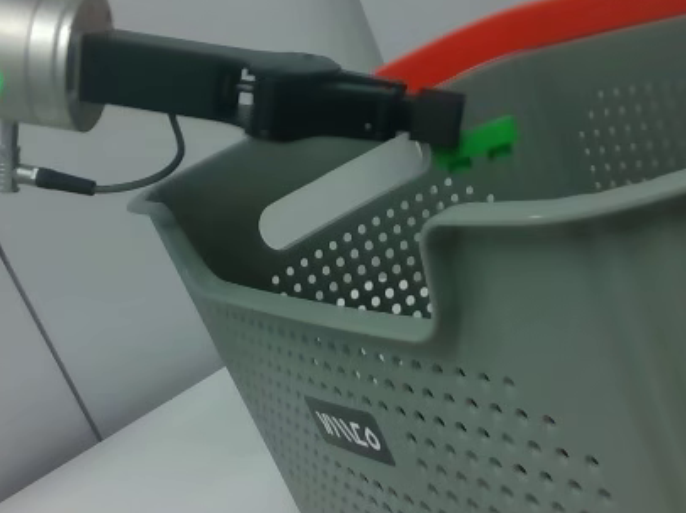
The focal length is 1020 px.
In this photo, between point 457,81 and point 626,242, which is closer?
point 626,242

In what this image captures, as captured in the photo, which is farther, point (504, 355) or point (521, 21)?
point (521, 21)

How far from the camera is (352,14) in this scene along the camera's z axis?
867 millimetres

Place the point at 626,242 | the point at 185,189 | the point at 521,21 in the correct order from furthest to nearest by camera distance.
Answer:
1. the point at 521,21
2. the point at 185,189
3. the point at 626,242

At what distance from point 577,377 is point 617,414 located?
0.041ft

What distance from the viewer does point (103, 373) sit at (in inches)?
31.39

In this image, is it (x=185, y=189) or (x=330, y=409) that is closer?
(x=330, y=409)

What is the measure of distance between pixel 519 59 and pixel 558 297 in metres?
0.361

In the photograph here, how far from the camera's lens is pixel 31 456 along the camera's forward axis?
776 millimetres

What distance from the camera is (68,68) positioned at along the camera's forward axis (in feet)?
1.248

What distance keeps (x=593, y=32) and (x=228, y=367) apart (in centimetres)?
25.4

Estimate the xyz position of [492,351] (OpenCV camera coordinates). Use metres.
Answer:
(0.039, 0.025, 0.269)

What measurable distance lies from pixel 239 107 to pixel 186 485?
329 mm

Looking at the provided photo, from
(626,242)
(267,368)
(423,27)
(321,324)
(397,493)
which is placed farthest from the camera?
(423,27)

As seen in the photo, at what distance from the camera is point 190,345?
83.0 cm

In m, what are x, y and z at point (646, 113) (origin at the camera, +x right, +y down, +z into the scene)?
(0.152, -0.072, 0.527)

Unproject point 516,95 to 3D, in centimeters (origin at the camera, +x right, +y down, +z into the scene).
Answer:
(9.7, -9.1, 58.2)

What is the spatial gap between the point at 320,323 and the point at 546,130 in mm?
297

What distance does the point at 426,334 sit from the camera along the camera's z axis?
0.932 feet

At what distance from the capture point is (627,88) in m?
0.532

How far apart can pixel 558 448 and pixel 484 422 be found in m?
0.027

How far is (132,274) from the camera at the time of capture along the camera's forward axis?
0.800m

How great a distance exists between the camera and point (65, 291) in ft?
2.545
